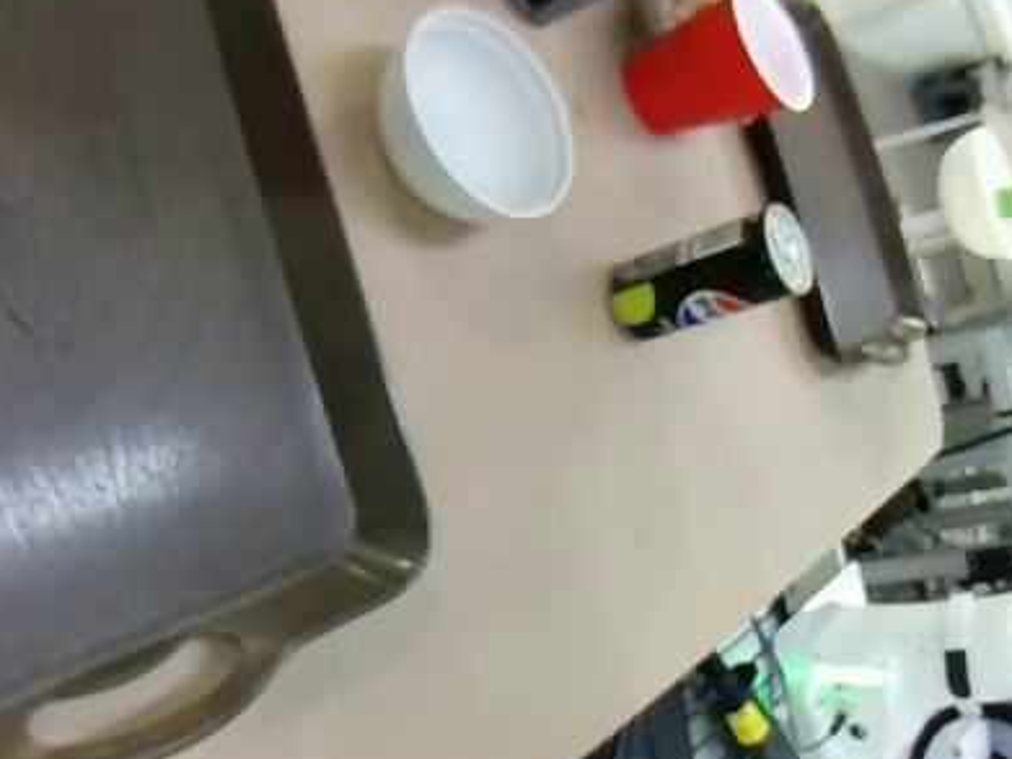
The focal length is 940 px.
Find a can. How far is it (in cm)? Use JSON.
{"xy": [744, 262], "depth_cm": 48.3}
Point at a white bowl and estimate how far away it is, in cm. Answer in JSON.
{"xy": [474, 120], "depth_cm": 46.9}
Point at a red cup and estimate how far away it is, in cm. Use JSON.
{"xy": [733, 66], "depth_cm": 53.6}
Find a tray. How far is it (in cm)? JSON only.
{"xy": [27, 415], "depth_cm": 29.5}
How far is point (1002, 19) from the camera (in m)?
2.758
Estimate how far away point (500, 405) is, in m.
0.473
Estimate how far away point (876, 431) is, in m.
0.858
